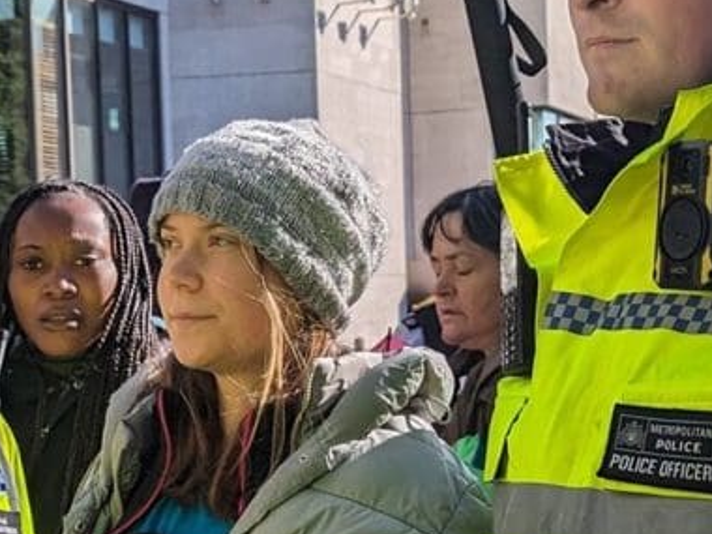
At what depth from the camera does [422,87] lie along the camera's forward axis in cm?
2373

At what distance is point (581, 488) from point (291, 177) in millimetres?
926

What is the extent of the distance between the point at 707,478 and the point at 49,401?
8.50ft

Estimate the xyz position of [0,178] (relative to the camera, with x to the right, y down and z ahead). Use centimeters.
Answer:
(-477, -118, 1744)

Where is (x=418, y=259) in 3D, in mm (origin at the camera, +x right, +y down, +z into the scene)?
(1086, -132, 22991)

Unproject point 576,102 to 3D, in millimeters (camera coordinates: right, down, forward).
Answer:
(4142, -3113, 25042)

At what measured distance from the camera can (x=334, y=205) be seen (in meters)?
2.42

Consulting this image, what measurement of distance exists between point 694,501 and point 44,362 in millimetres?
2593

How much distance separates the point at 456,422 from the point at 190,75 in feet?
53.2

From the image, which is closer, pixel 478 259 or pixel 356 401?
pixel 356 401

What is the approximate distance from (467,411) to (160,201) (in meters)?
2.06

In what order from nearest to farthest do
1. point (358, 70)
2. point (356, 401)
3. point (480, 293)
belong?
point (356, 401) → point (480, 293) → point (358, 70)

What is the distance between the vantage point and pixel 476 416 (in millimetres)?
4173

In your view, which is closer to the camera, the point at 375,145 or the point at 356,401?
the point at 356,401

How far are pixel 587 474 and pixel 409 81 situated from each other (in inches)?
882

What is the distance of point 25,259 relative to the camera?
379 cm

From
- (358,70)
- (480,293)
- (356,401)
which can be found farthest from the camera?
(358,70)

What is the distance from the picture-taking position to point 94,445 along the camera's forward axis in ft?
12.1

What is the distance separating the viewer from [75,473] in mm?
3620

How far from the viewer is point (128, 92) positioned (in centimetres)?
1935

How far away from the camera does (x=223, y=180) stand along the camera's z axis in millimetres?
2351

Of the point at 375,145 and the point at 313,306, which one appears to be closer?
the point at 313,306

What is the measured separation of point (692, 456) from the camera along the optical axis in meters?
1.53
